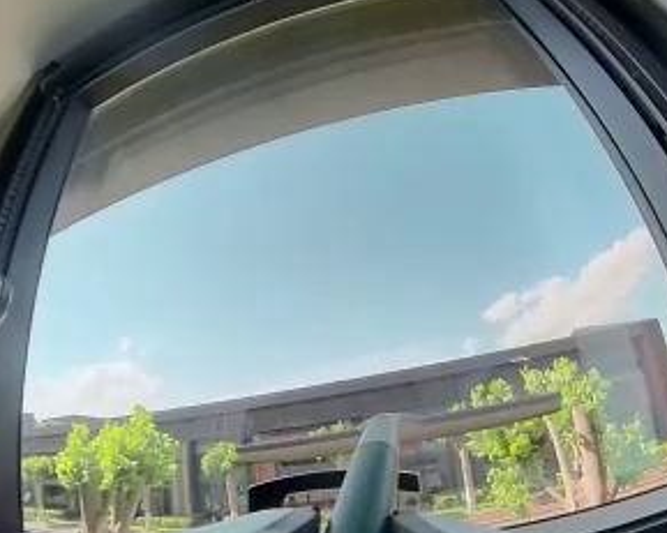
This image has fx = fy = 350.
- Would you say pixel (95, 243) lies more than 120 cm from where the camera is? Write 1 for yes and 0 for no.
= 0
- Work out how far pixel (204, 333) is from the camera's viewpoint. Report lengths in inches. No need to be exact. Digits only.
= 17
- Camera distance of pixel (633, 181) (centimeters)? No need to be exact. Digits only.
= 28
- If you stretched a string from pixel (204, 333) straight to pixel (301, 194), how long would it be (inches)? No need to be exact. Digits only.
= 9
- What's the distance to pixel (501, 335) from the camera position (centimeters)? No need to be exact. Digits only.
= 32
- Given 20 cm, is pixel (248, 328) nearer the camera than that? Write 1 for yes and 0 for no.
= 0
